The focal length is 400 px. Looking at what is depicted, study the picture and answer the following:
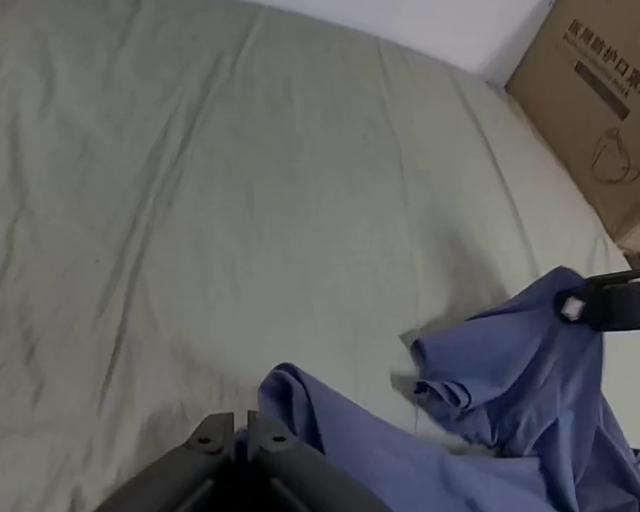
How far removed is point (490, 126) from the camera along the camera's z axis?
0.800 meters

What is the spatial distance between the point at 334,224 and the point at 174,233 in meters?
0.167

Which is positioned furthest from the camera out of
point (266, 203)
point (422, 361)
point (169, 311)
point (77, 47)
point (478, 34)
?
point (478, 34)

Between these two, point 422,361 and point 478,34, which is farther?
point 478,34

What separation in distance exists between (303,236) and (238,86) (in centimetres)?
26.9

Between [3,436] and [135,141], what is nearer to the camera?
[3,436]

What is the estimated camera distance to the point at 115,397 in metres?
0.239

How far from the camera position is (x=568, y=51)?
0.876 metres

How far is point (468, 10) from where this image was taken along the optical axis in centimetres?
90.0

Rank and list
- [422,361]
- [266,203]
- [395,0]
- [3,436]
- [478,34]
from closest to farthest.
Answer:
[3,436] < [422,361] < [266,203] < [395,0] < [478,34]

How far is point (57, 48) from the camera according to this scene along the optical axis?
444 mm

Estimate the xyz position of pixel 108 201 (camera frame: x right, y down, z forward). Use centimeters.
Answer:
(-19.1, -5.0, 32.9)

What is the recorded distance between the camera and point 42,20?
0.486 meters

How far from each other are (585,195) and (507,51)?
0.481 metres

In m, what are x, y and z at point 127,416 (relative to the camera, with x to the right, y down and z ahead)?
(-0.125, 0.110, 0.235)

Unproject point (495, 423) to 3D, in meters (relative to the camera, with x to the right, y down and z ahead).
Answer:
(0.167, 0.150, 0.335)

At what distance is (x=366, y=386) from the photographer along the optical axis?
324 mm

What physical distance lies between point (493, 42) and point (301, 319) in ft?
3.466

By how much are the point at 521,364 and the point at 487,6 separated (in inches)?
38.24

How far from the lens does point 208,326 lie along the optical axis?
0.300 meters

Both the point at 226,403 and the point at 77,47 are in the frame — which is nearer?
the point at 226,403

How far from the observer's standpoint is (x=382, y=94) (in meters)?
0.675

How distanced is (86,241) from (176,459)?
278 millimetres
